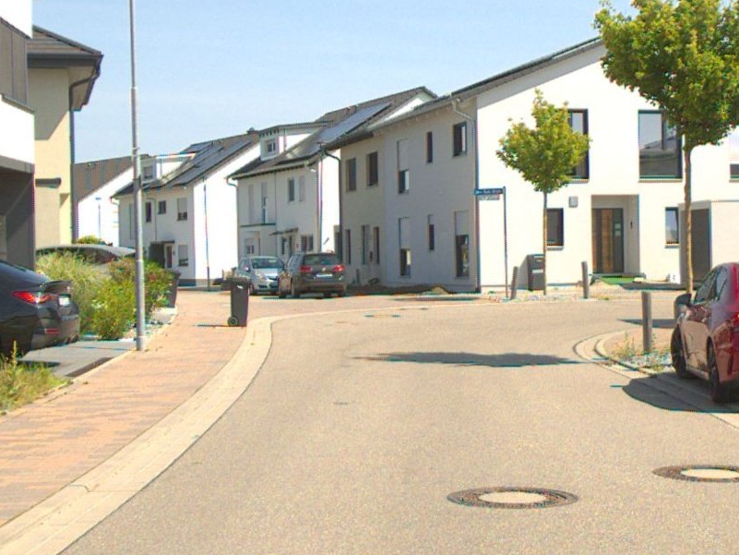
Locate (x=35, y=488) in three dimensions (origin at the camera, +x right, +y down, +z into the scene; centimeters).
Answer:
(-216, 131, 987)

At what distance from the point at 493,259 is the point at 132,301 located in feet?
78.3

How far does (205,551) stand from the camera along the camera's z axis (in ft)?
26.1

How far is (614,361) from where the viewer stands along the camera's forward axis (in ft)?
70.8

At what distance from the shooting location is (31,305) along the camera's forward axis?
1869 centimetres

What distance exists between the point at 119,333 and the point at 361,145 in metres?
38.0

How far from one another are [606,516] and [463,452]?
2.95 metres

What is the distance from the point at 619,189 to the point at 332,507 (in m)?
40.7

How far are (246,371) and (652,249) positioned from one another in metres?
31.6

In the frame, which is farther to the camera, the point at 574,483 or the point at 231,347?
the point at 231,347

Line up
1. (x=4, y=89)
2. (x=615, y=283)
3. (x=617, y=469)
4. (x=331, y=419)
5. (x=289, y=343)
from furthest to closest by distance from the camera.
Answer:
(x=615, y=283)
(x=4, y=89)
(x=289, y=343)
(x=331, y=419)
(x=617, y=469)

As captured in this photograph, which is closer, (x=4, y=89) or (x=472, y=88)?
(x=4, y=89)

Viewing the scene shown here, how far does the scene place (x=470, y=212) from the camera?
48.5 metres

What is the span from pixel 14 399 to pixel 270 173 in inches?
2561

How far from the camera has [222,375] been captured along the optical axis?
59.4 ft

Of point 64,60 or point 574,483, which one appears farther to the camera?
point 64,60

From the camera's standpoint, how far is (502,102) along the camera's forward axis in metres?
47.8

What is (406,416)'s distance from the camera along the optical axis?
1446 cm

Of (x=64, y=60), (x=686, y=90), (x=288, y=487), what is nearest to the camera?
(x=288, y=487)

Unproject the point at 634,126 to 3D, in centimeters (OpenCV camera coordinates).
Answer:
(877, -477, 4886)

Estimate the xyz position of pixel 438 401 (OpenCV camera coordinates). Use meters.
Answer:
(0.74, 1.25, 15.77)

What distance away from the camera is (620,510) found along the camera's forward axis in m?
9.04

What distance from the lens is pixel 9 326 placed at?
61.1 ft
